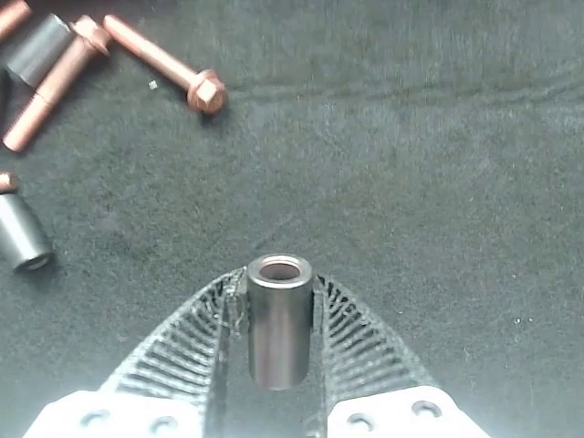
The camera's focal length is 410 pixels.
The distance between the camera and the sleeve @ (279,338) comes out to 120 mm.
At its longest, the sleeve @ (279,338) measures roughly 41 mm.
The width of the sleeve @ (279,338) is 19 mm.
